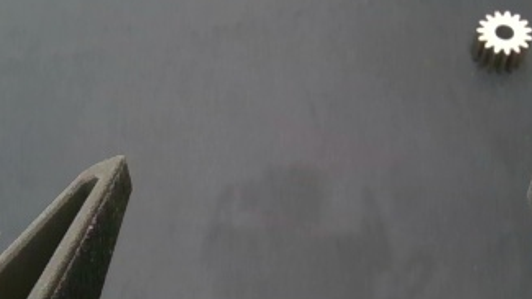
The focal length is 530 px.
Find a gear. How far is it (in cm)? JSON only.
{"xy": [503, 35], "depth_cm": 42.8}
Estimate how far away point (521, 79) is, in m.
0.43
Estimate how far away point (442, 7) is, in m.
0.46
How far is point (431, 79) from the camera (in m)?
0.44
